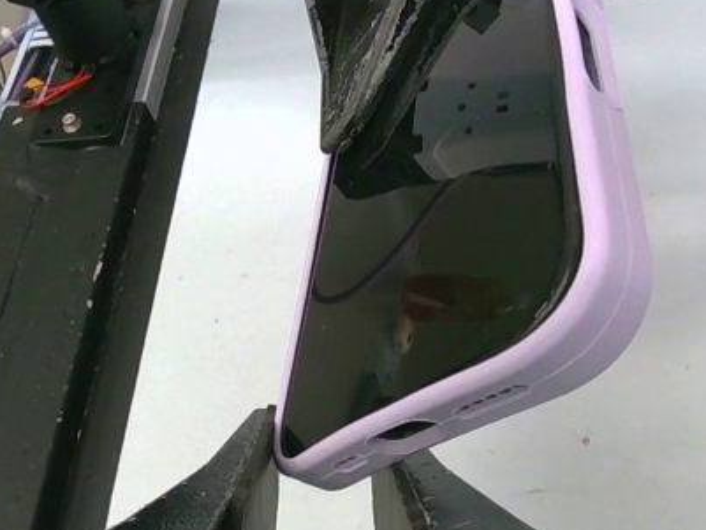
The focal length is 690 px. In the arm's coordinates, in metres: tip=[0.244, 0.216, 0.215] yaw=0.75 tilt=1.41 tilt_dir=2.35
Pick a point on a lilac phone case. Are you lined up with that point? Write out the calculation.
Lilac phone case: at (594, 323)
Where the gripper would land if lowered vertically: (324, 426)
Error right in the image ≈ 0.042 m
Error up in the image ≈ -0.016 m (measured in the arm's xy plane; from this camera angle, the point appears above the landing spot)
Image right, in the arm's axes = (cos(yaw), sin(yaw)) = (cos(0.75), sin(0.75)) = (0.732, 0.682)
Image up, in the arm's axes = (-sin(yaw), cos(yaw)) = (-0.682, 0.732)
Move = error right × image right + error up × image up = 0.042 × (0.732, 0.682) + (-0.016) × (-0.682, 0.732) = (0.042, 0.017) m
Target = tip + move = (0.244, 0.216) + (0.042, 0.017) = (0.286, 0.233) m
Distance to move = √(0.042² + 0.017²) = 0.045 m
Lined up (within 0.02 m)? 0.045 ≥ 0.02, so no
